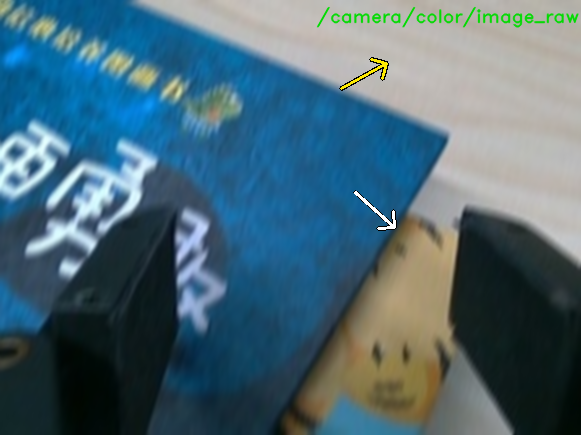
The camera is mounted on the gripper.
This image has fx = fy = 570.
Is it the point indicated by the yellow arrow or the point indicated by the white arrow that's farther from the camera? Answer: The point indicated by the yellow arrow.
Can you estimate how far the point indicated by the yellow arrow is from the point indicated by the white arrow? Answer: 3.5 inches.
